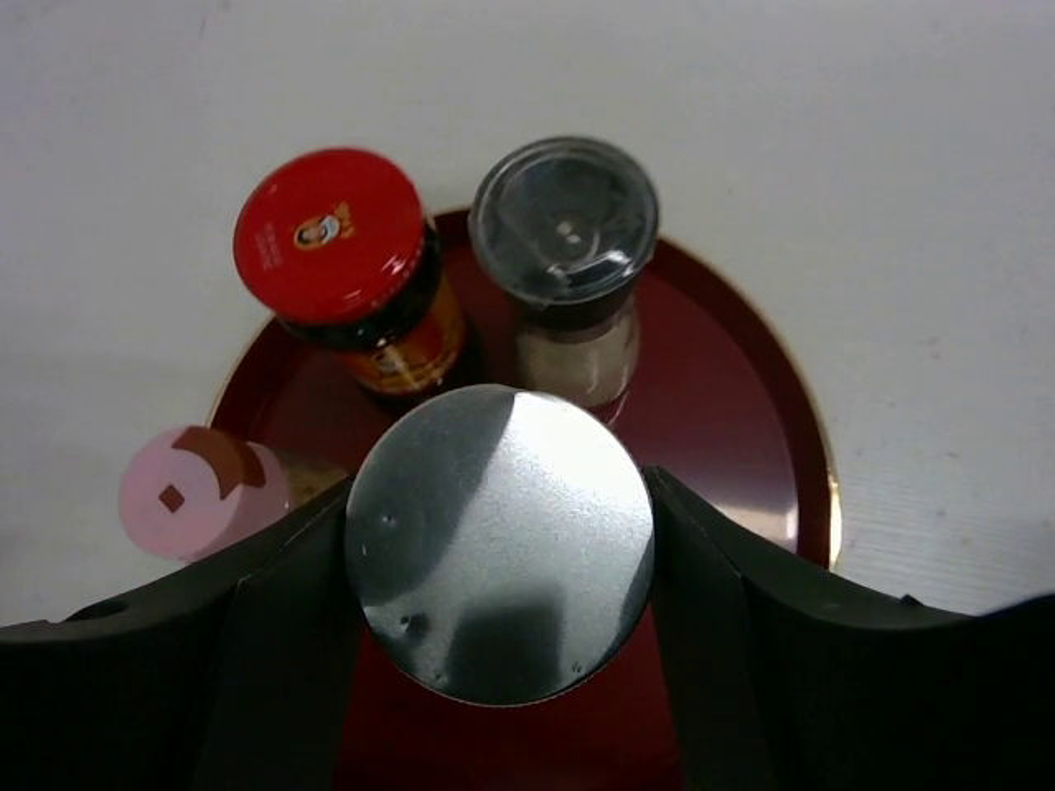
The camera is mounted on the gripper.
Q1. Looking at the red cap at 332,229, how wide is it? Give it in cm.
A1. roughly 6.4 cm

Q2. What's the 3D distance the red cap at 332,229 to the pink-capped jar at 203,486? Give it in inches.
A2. About 3.9 in, straight-line.

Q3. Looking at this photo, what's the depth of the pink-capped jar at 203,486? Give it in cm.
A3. Roughly 22.1 cm from the viewpoint.

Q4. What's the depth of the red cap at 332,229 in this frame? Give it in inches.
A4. I'd say 8.5 in.

